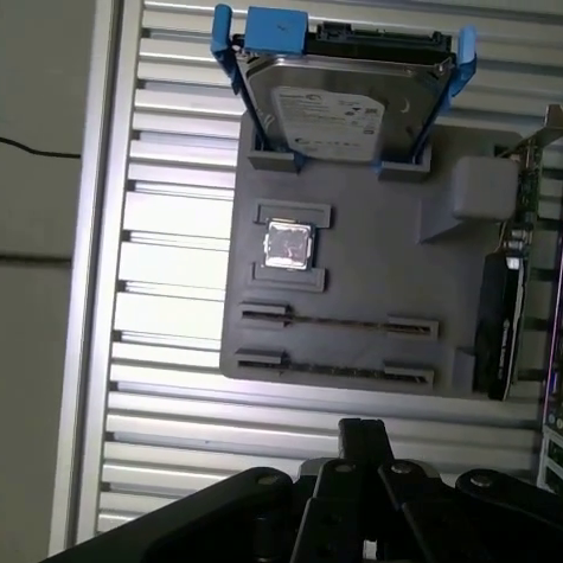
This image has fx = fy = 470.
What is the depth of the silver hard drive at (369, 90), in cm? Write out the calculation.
Physical span ≈ 11.0 cm
Opposite edges: (230, 77), (451, 99)
Span in pixels = √((451 − 230)² + (99 − 77)²) = 222 px
Depth = focal length × physical span / span in pixels = 470 × 11.0 / 222 = 23.3 cm
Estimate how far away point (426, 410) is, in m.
0.36
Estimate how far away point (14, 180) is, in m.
1.18
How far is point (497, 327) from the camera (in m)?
0.29
